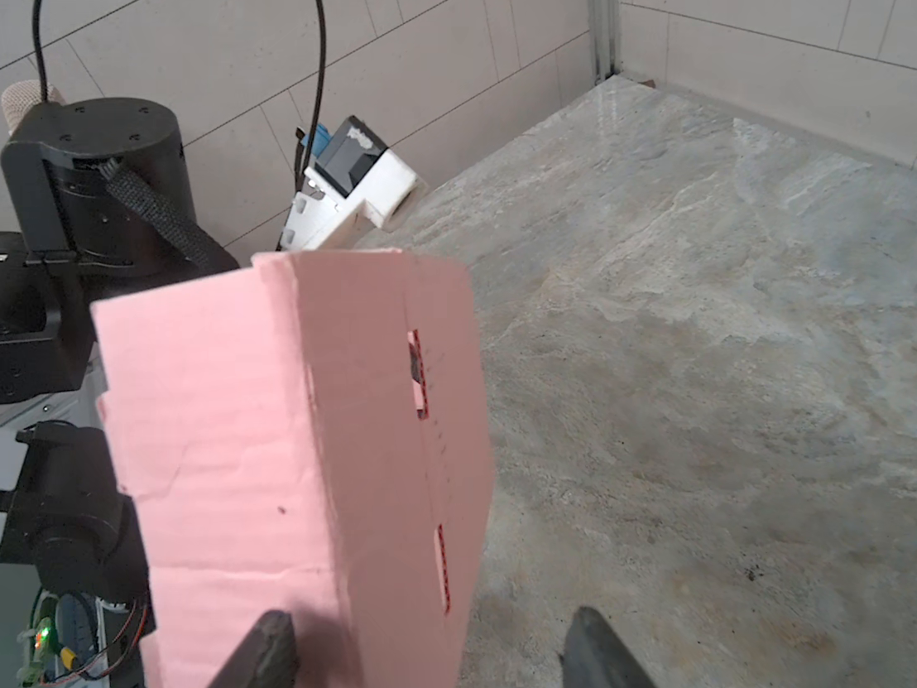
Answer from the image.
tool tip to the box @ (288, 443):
0.04 metres
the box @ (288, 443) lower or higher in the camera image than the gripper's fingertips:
higher
